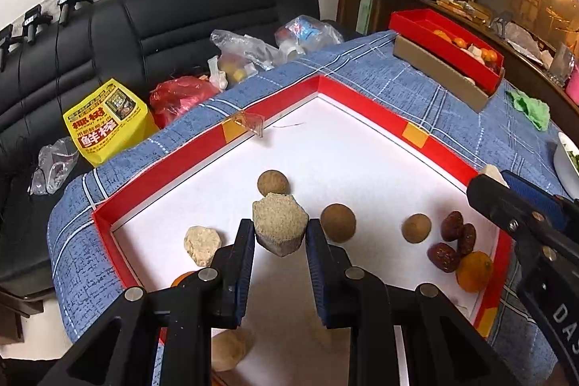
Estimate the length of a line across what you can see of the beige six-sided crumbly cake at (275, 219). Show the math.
Real size ≈ 3.0 cm
Edges: (259, 200), (299, 247)
Size in the image = √((299 − 259)² + (247 − 200)²) = 62 px
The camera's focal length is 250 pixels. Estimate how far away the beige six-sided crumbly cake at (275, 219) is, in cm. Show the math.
Distance from the camera = focal length × real size ÷ size in the image = 250 × 3.0 ÷ 62 = 12.1 cm
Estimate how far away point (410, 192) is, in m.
0.194
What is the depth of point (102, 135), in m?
0.548
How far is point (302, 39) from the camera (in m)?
0.830
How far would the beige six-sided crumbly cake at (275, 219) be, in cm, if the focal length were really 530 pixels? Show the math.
Distance from the camera = focal length × real size ÷ size in the image = 530 × 3.0 ÷ 62 = 25.6 cm
